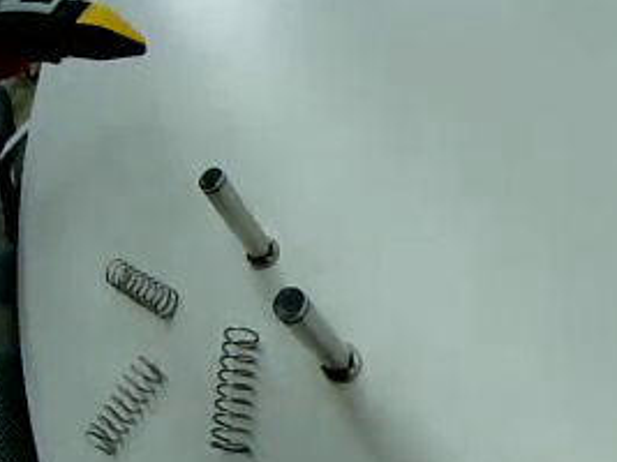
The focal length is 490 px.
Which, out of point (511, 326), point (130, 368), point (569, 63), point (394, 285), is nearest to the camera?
point (511, 326)

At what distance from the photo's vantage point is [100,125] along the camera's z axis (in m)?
0.39

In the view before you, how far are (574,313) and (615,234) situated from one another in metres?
0.05

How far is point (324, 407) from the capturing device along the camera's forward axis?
7.55 inches

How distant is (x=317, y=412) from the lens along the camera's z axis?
0.19m

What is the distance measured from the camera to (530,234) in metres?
0.20

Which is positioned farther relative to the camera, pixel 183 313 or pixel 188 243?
pixel 188 243

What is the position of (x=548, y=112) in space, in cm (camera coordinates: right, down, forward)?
(13.0, -6.9, 24.1)

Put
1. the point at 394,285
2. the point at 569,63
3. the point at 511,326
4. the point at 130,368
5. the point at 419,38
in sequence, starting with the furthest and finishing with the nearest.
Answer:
the point at 419,38 > the point at 569,63 > the point at 130,368 > the point at 394,285 > the point at 511,326

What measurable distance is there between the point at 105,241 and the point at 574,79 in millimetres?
307

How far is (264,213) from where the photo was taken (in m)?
0.26

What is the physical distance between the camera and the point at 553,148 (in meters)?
0.23

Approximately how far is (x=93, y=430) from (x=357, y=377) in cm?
14.6

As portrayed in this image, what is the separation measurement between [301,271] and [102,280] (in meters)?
0.13

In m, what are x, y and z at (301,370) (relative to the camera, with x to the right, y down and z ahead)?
(-0.005, 0.059, 0.205)

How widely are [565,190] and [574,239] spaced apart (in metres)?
0.03

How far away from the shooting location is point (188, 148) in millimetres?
319

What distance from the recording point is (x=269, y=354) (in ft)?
0.70

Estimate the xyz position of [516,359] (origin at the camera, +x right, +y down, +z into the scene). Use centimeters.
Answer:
(8.0, 5.1, 17.5)

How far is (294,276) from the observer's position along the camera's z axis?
9.20 inches

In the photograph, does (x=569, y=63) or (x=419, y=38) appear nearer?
(x=569, y=63)

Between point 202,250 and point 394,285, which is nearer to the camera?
point 394,285
